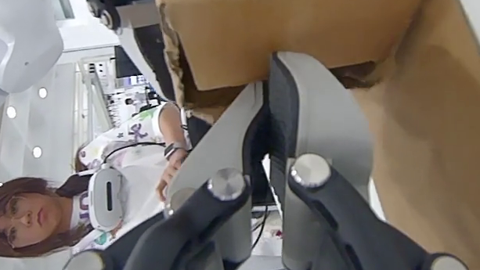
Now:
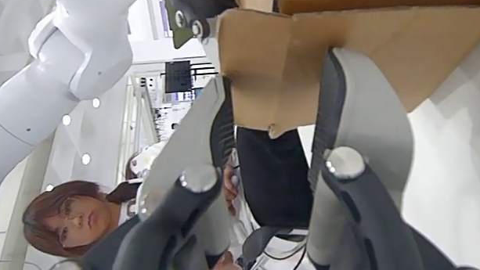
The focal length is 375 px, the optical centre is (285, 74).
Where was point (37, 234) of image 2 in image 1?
out of view
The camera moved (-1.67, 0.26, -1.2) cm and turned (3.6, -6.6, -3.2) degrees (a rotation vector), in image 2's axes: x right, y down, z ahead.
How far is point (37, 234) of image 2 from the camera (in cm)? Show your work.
Same point in image 1: out of view, so can't triangulate
Depth by eye: about 93.6 cm
